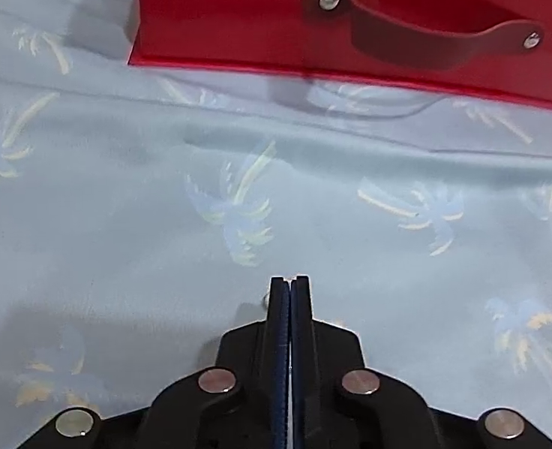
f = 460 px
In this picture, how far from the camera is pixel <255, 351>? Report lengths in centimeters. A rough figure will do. approximately 10 cm
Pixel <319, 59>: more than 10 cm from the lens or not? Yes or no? yes
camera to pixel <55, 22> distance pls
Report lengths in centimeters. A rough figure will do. approximately 24 cm
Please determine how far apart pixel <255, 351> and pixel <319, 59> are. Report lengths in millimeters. approximately 184 mm
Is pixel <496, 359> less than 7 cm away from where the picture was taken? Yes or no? no
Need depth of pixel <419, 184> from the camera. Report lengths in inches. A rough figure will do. approximately 8 in
